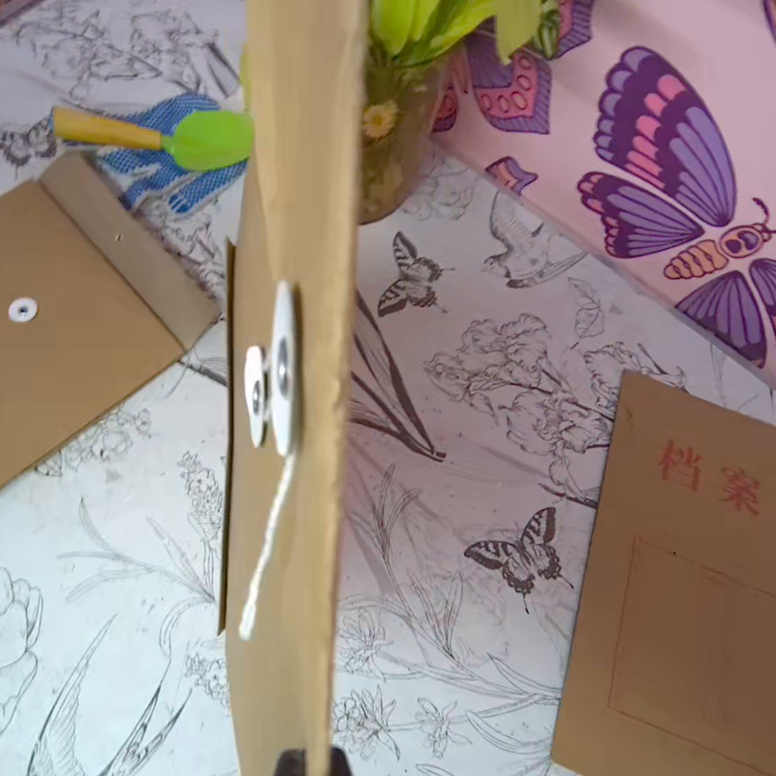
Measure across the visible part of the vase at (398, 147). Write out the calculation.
True size ~ 12.7 cm
Endpoints: (394, 210), (405, 66)
Apparent size = sqrt((405 - 394)**2 + (210 - 66)**2) = 144 px
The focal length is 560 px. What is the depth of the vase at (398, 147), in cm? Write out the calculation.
Distance = focal length * true size / apparent size = 560 * 12.7 / 144 = 49.4 cm
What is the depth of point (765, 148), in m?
0.450
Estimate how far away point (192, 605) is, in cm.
44.2
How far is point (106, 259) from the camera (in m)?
0.530
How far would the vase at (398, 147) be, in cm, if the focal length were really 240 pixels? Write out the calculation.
Distance = focal length * true size / apparent size = 240 * 12.7 / 144 = 21.2 cm
